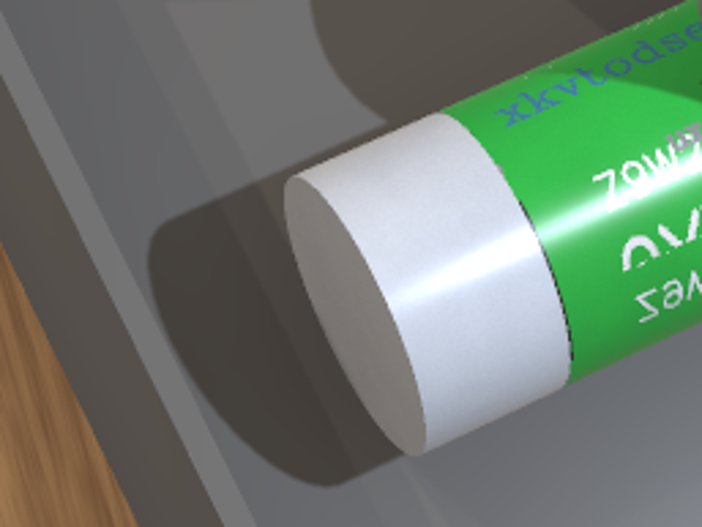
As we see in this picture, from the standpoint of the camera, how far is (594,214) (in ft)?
2.389

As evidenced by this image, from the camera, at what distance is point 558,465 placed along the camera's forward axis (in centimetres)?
78.6

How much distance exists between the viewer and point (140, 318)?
0.664 metres

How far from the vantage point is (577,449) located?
0.788 metres

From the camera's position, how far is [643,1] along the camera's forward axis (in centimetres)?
82.8

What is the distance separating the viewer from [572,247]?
28.61 inches

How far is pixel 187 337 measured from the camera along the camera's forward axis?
2.576 feet
